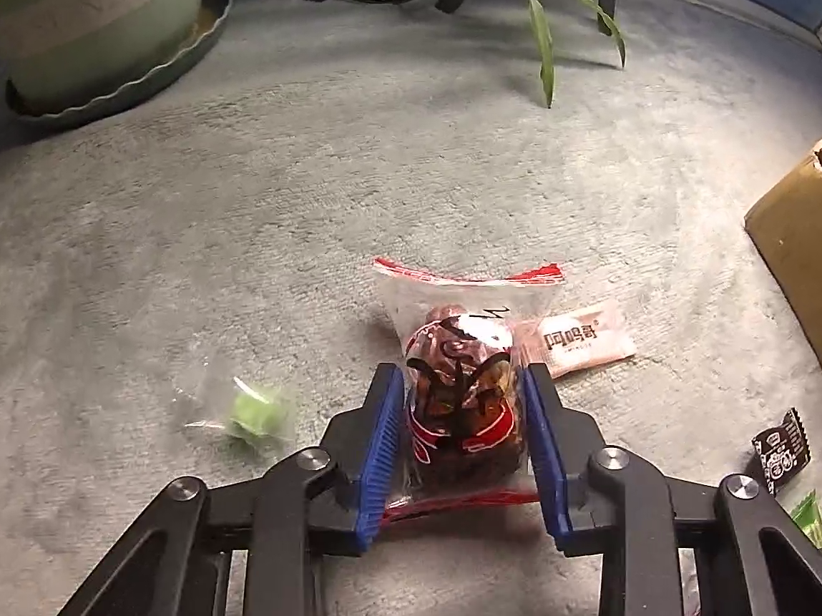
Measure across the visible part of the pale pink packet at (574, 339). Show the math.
Actual size ~ 2.0 cm
Edge pixels: (567, 313), (583, 369)
Size in the image = sqrt((583 - 567)**2 + (369 - 313)**2) = 58 px
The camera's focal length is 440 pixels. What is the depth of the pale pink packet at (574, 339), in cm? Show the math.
Depth = focal length * actual size / size in the image = 440 * 2.0 / 58 = 15.2 cm
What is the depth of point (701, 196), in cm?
21.2
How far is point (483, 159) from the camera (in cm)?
18.6
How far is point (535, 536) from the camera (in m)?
0.112
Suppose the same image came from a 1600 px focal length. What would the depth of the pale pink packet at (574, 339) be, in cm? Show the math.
Depth = focal length * actual size / size in the image = 1600 * 2.0 / 58 = 55.2 cm
